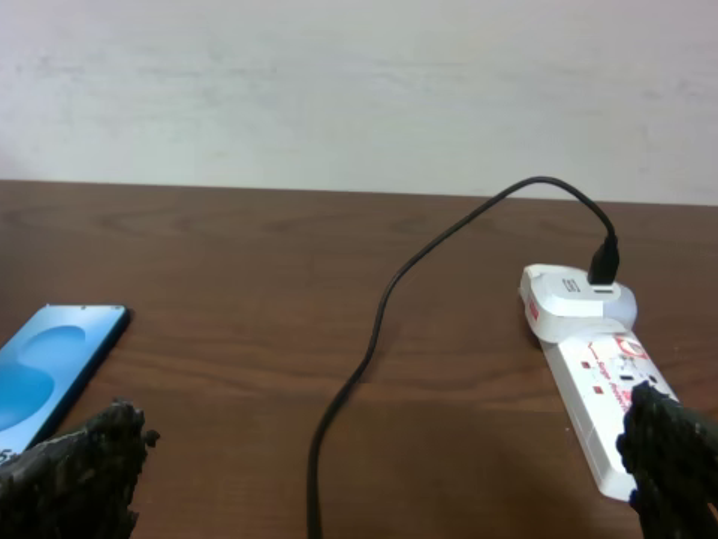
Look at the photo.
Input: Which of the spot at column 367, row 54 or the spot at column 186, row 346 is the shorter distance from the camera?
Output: The spot at column 186, row 346.
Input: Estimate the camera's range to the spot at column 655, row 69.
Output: About 513 millimetres.
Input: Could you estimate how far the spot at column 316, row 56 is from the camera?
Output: About 535 millimetres.
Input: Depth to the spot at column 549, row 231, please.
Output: About 525 millimetres.
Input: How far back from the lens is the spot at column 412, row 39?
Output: About 519 millimetres.
